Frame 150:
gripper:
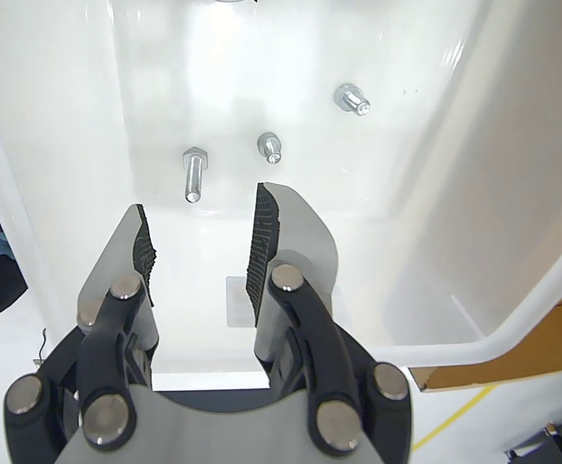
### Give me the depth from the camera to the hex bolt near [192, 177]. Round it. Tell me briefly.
Close to 6 inches.

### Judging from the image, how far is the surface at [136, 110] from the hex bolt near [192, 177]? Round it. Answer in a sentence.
I get 2 inches.

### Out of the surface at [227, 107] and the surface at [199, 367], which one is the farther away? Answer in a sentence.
The surface at [227, 107] is farther.

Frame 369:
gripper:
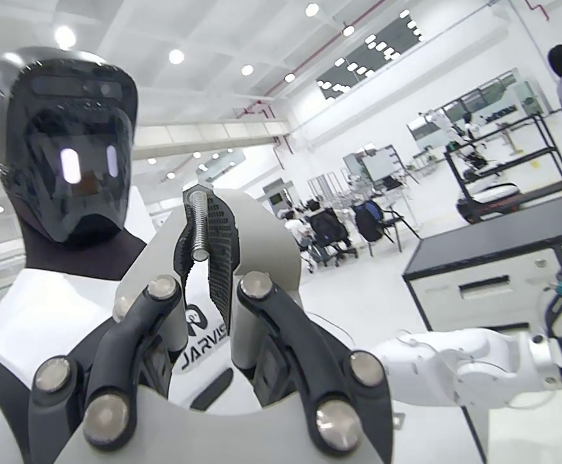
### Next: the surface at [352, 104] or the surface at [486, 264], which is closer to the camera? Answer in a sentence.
It looks like the surface at [486, 264] is nearer.

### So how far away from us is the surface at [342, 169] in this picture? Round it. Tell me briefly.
246 inches from the camera.

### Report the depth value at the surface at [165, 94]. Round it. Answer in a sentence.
It's roughly 189 inches from the lens.

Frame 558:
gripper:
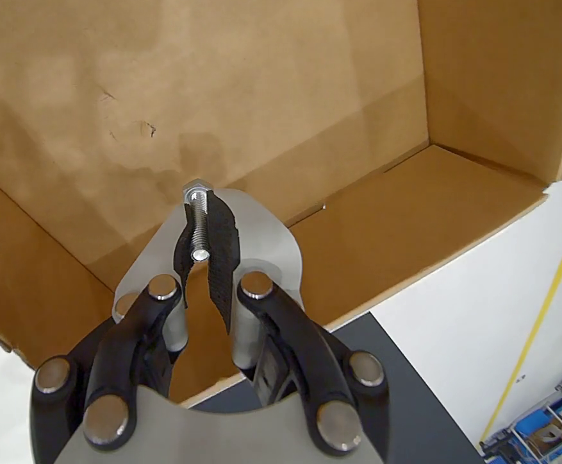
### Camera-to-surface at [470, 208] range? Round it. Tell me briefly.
Estimated at 6 inches.

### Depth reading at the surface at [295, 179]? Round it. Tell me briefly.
Maybe 7 inches.

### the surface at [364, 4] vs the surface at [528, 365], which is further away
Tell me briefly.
Looks like the surface at [528, 365].

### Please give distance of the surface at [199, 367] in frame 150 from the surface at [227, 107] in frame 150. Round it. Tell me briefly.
About 5 inches apart.

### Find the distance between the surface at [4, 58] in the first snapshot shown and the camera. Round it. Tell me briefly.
Roughly 5 inches.

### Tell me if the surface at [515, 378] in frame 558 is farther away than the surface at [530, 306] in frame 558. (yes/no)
Yes

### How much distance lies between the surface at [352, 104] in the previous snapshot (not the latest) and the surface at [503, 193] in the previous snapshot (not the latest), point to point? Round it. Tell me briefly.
About 156 inches, straight-line.

